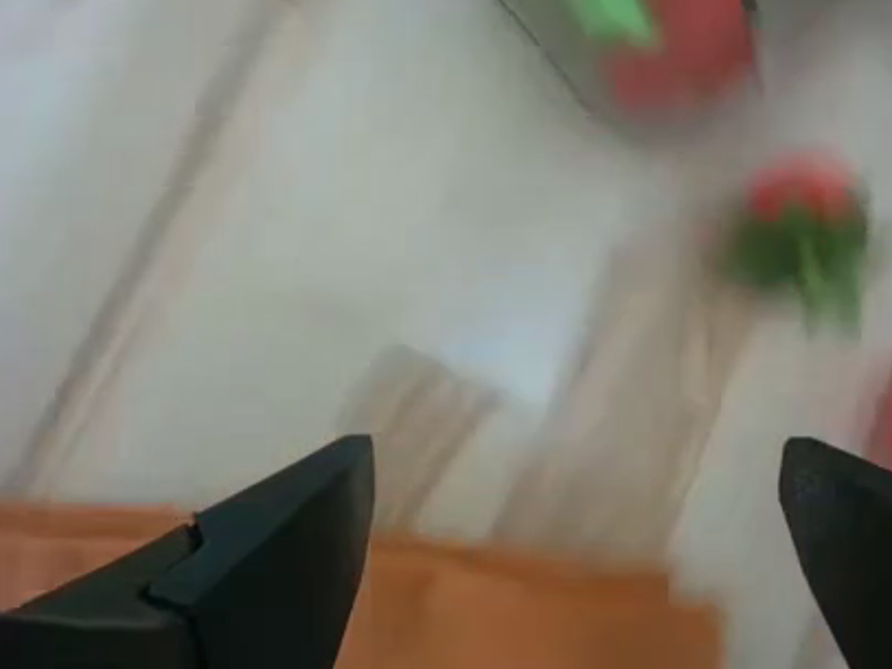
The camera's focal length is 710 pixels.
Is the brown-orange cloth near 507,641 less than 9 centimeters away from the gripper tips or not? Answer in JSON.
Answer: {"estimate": true}
